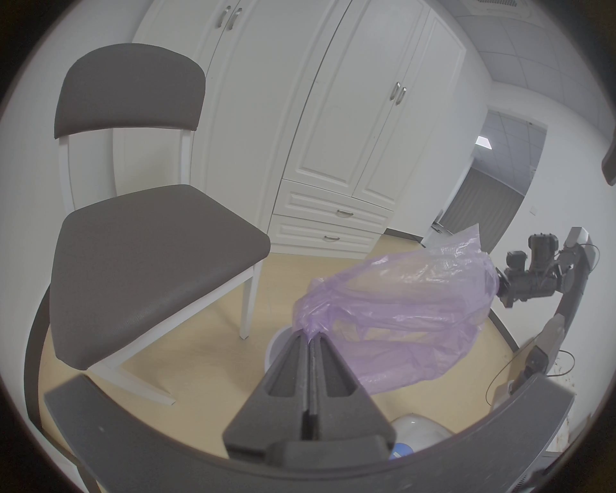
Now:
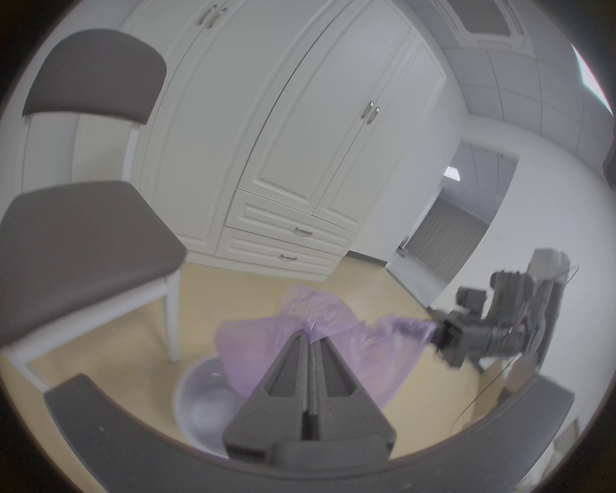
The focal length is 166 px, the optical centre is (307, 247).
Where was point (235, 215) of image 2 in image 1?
[282, 203]
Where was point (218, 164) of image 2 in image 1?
[263, 159]
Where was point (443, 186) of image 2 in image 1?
[475, 156]
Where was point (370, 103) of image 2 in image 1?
[396, 84]
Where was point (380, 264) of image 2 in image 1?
[416, 240]
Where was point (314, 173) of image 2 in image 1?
[351, 157]
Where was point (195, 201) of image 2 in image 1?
[245, 194]
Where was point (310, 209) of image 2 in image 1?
[349, 191]
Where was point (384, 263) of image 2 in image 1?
[420, 239]
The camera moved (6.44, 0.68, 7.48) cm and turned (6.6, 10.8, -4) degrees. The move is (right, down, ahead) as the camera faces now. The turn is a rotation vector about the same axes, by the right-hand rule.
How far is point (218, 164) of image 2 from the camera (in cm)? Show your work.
Match in image 1: (263, 159)
Lens distortion: too large to triangulate
Depth by eye ≈ 56.0 cm
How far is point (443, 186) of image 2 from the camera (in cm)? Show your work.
Match in image 1: (475, 156)
Lens distortion: too large to triangulate
Depth by eye ≈ 465.5 cm
